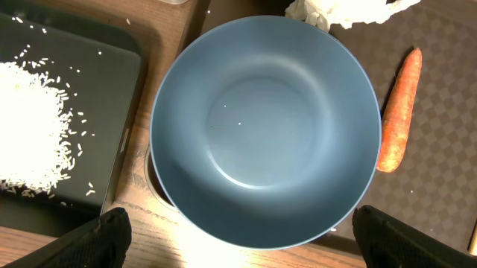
Operator: To reach the tissue, what x, y, z offset in centimeters should be added to the fingertip position? Axes are the camera's: x right, y down, z forward.
Robot: (8.1, -15.1, 13.9)
Operator: Estimate the offset from the camera to the carrot in centimeters, expressed along x right, y down, z forward.
Robot: (16.0, -2.2, 24.4)
